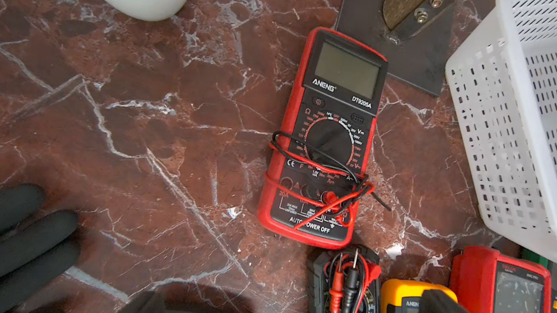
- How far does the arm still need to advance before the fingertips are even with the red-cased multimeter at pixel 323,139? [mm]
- 157 millimetres.
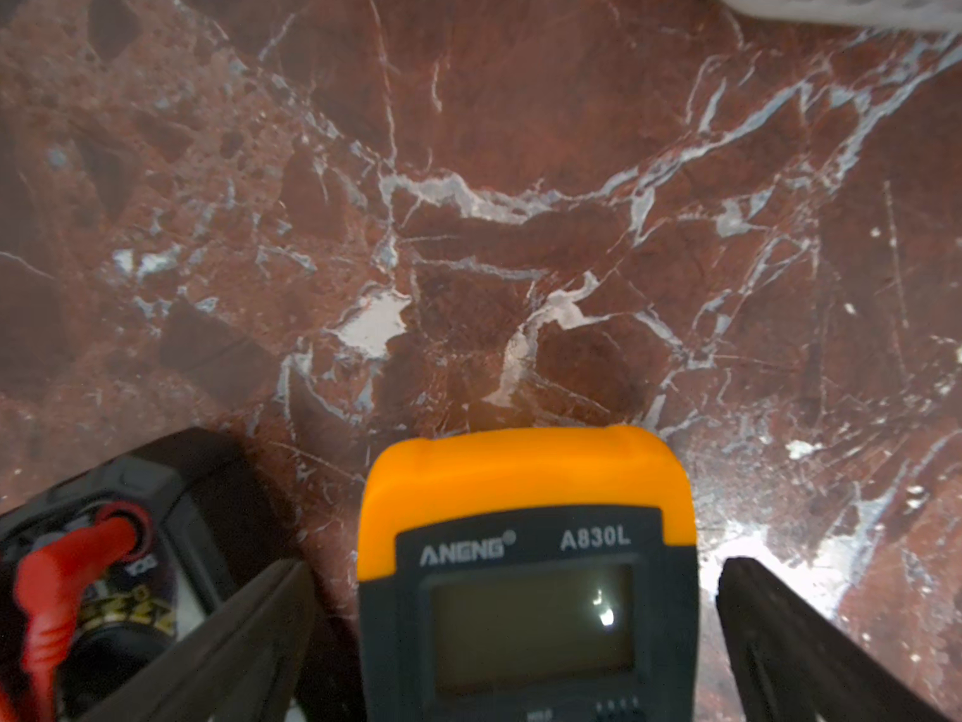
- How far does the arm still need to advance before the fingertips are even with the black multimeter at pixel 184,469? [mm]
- 11 millimetres.
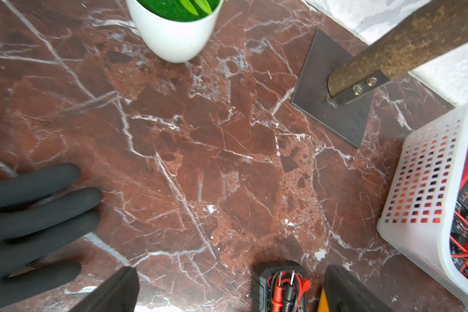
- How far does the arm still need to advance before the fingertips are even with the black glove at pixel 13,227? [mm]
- 63 millimetres.
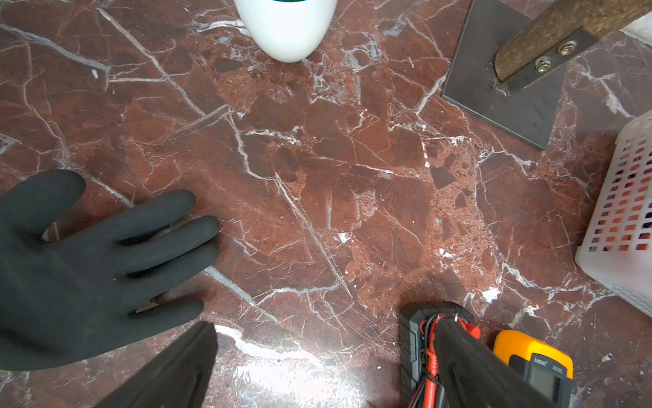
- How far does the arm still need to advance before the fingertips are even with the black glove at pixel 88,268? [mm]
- 70 millimetres.
